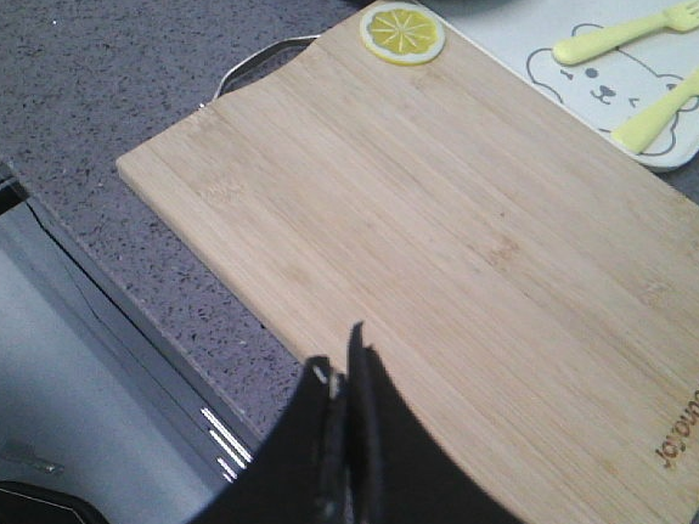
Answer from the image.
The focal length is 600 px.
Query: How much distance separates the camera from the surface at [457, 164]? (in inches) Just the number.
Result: 14.2
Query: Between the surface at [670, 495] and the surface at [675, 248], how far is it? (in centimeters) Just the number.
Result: 13.9
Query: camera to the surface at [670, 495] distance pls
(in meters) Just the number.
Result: 0.285
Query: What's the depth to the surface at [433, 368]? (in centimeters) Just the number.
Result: 29.8
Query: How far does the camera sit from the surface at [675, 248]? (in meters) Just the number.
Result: 0.353
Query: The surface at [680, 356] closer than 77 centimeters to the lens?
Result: Yes
